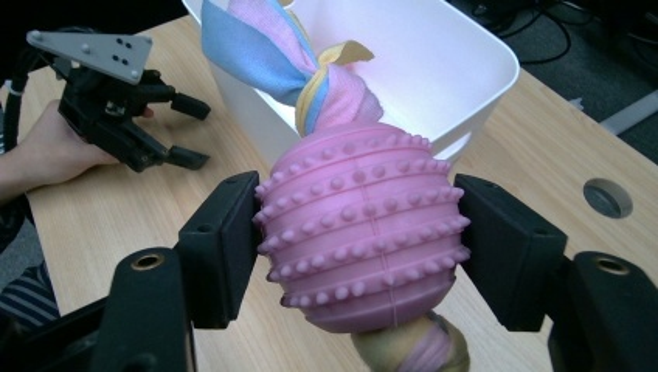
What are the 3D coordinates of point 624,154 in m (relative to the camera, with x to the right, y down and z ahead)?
(0.346, -0.037, 0.391)

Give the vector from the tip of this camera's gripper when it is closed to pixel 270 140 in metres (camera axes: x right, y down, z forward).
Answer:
(-0.058, -0.045, 0.173)

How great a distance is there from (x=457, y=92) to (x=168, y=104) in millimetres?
336

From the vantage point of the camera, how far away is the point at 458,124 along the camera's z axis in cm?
21.7

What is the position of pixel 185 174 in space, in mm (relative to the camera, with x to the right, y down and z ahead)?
(-157, -12, 369)

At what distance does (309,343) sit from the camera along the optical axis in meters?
0.287

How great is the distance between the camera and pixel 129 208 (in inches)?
13.70

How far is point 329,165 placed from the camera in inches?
3.15

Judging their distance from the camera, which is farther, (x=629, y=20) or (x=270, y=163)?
(x=629, y=20)

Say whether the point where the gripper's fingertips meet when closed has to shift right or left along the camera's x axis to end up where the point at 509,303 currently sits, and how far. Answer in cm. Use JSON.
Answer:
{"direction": "right", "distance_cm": 3.2}

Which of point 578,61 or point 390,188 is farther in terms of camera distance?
point 578,61

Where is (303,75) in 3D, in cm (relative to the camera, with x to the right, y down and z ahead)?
(-0.8, -3.4, 10.4)

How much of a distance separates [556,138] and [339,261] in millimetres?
432

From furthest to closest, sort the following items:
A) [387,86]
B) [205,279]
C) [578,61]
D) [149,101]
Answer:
1. [578,61]
2. [387,86]
3. [149,101]
4. [205,279]

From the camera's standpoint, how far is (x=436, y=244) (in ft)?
0.254

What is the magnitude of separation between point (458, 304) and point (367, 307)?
10.55 inches

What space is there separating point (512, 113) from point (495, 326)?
0.261 m

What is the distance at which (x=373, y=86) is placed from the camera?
418 mm

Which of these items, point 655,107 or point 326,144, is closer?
point 326,144

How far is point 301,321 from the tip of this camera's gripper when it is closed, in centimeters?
21.8

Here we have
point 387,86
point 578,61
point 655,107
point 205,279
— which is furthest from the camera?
point 578,61

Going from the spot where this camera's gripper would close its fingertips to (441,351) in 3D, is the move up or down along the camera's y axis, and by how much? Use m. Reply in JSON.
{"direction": "down", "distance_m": 0.032}

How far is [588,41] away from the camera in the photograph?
1515 millimetres

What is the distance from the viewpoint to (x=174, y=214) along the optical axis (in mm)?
345

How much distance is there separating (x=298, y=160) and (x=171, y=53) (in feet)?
1.528

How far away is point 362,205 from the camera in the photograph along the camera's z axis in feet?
0.244

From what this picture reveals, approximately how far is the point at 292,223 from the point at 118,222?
33.2 cm
